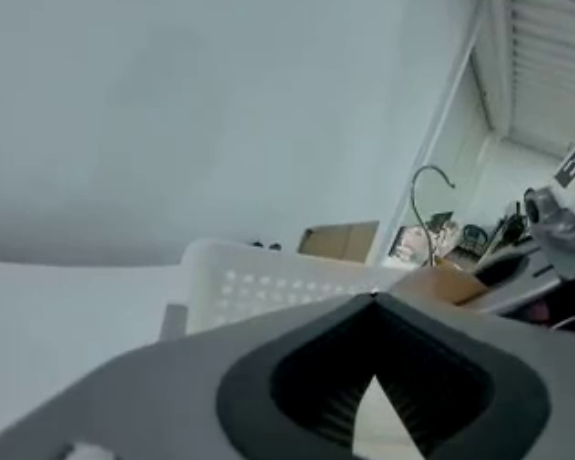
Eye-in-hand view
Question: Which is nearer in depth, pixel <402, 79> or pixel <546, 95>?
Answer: Pixel <402, 79> is nearer the lens.

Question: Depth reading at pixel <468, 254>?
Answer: The depth is 4.71 meters.

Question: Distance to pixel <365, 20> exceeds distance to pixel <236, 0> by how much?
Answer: Depth difference is 0.22 meters.

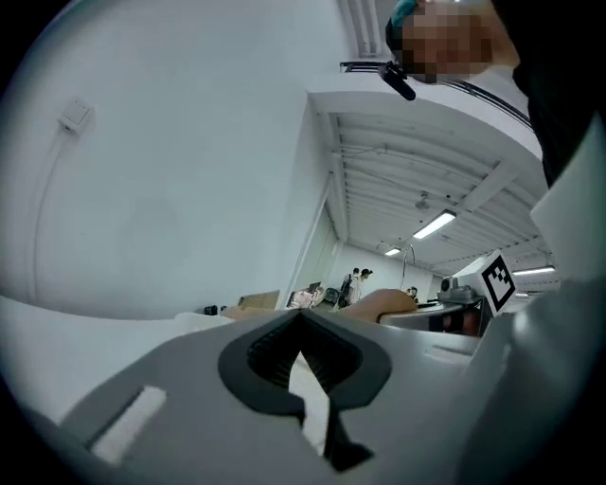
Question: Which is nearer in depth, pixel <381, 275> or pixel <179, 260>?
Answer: Pixel <179, 260> is nearer the lens.

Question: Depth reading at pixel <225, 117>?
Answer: The depth is 0.48 meters.

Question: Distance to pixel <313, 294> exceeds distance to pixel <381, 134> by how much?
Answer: Depth difference is 3.03 meters.

